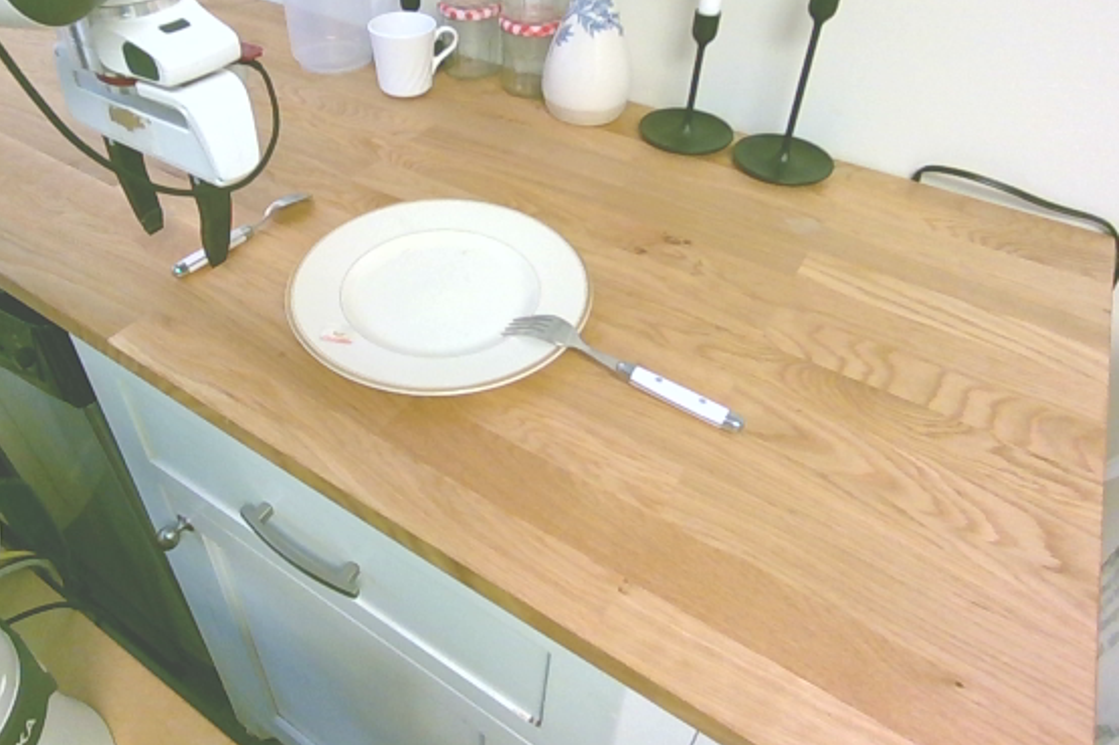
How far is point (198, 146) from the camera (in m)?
0.56
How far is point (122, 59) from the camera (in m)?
0.54
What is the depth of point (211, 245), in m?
0.64
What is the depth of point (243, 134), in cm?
56.9
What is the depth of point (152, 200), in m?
0.69
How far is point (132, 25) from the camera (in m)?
0.53
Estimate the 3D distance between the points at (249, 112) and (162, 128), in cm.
7.0
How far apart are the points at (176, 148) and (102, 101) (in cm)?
8.8
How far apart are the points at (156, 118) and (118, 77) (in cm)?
3.7
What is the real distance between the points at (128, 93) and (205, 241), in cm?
12.6
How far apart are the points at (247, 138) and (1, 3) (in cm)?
17.5
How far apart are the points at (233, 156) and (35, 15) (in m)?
0.15
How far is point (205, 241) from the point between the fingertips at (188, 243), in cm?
5.2
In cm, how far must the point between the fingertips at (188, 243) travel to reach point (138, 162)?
7.9
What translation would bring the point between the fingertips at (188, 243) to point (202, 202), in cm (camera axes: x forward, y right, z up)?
-7.2, 3.7, 2.9
